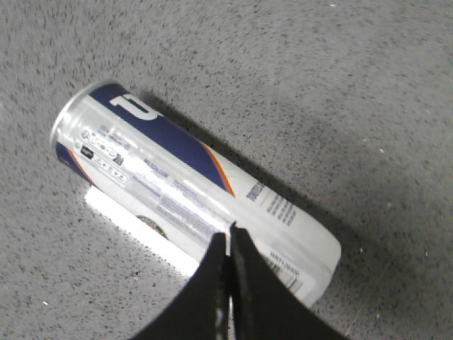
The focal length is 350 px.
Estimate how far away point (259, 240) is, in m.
0.217
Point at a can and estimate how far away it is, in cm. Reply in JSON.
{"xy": [163, 173], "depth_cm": 22.7}
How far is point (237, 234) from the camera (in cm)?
10.8
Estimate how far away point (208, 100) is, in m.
0.310
